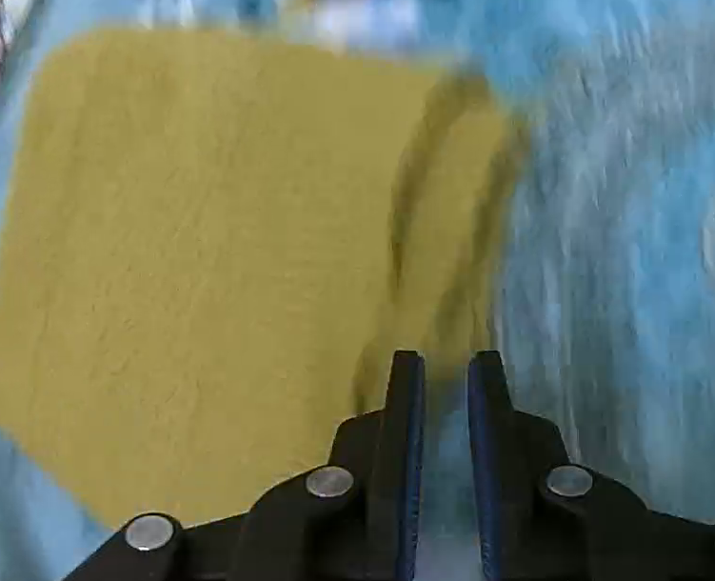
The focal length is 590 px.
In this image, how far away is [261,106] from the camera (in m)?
0.170

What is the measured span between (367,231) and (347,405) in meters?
0.046

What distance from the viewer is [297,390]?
0.163 meters

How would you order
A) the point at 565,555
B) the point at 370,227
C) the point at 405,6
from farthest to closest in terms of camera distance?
the point at 405,6 > the point at 370,227 > the point at 565,555

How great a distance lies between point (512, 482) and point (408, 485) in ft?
0.049

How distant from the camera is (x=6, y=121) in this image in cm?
51.2

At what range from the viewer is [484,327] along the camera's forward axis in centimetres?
19.2

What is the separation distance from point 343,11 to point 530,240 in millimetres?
140

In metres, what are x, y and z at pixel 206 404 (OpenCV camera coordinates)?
(-0.049, 0.037, 0.182)

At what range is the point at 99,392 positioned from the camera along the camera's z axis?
0.716 feet

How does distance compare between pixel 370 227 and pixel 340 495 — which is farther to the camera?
pixel 370 227

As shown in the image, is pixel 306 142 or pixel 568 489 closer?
pixel 568 489

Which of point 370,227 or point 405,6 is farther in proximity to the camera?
point 405,6

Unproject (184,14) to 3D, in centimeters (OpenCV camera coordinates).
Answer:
(-11.3, -16.7, 32.8)

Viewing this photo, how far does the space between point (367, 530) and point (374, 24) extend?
21.6 centimetres

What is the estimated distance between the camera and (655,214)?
16.4 cm

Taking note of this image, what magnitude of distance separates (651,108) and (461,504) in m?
0.149

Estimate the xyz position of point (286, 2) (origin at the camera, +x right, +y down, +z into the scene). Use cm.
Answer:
(-3.9, -14.3, 27.0)

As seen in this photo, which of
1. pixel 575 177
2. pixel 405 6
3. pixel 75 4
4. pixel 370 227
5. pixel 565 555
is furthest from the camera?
pixel 75 4

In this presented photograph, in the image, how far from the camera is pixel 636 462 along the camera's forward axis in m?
0.163

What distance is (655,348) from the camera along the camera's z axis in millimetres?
162

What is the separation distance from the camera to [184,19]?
327 millimetres

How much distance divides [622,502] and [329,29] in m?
0.239
